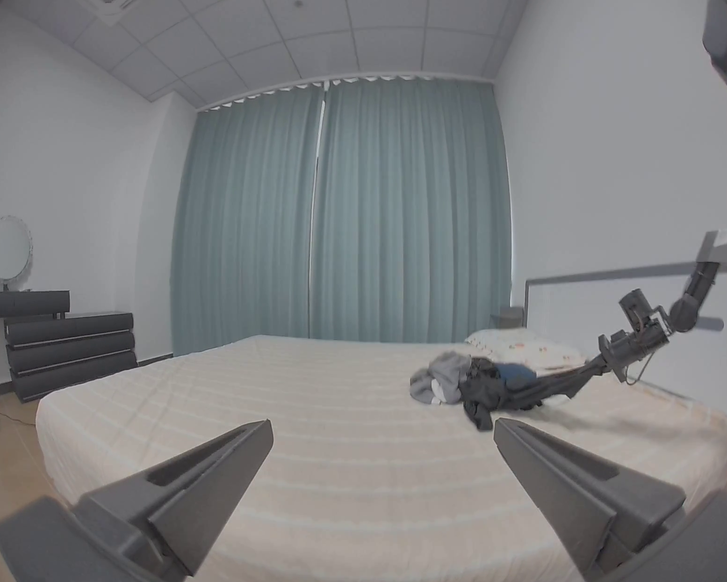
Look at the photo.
* **point column 305, row 433 camera distance:** 50 cm.
* **lens-to-point column 292, row 460 distance:** 40 cm.
* **point column 390, row 193 z distance from camera:** 196 cm.
* **range to point column 510, row 157:** 173 cm.
